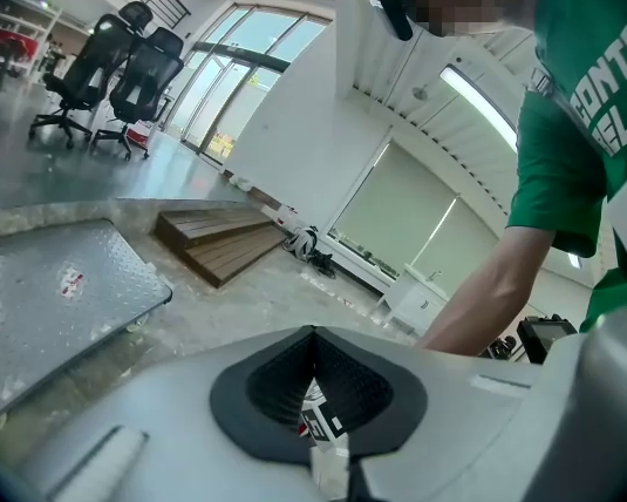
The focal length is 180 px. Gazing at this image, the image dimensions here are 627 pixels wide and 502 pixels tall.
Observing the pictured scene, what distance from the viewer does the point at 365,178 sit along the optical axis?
294.5 cm

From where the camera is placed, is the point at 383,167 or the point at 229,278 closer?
the point at 229,278

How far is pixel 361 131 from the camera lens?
2672 mm

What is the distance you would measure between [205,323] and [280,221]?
2320 millimetres

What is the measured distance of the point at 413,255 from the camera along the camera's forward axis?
3.283 m

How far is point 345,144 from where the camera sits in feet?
9.056

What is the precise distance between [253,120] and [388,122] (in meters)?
2.467

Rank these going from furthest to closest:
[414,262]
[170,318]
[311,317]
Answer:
[414,262] > [311,317] > [170,318]

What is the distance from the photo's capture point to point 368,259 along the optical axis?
339.7cm

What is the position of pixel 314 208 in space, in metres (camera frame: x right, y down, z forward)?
(0.020, -0.756, 3.075)

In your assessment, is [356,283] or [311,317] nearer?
[311,317]

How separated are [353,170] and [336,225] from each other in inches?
40.87

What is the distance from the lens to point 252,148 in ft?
9.551

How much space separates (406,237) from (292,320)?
2.827 metres

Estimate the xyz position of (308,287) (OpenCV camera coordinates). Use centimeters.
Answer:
(-5.3, 41.9, 199.6)

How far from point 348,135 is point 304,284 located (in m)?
2.585

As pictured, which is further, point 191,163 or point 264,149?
point 264,149

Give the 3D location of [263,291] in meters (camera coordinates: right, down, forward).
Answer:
(-0.419, 0.339, 1.440)

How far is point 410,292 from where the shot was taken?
2246 millimetres

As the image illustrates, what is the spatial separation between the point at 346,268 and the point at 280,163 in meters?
2.251

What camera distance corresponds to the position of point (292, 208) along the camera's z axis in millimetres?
3030

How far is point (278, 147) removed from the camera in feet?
9.415

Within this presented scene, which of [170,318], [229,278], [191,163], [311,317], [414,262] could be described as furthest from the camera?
[414,262]
